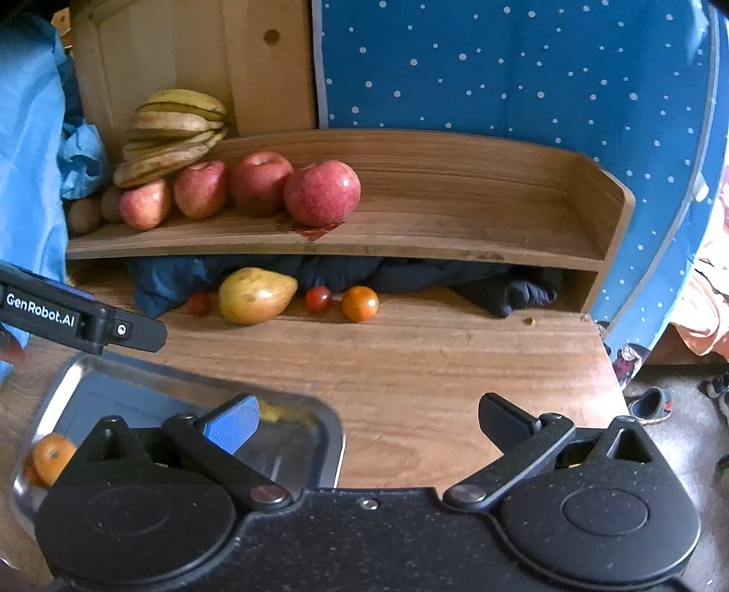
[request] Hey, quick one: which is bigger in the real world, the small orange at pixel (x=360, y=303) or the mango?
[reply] The mango.
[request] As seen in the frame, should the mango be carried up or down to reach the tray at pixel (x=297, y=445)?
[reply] Down.
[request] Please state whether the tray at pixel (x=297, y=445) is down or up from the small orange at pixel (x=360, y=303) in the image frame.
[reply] Down.
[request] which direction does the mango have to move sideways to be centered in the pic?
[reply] Right.
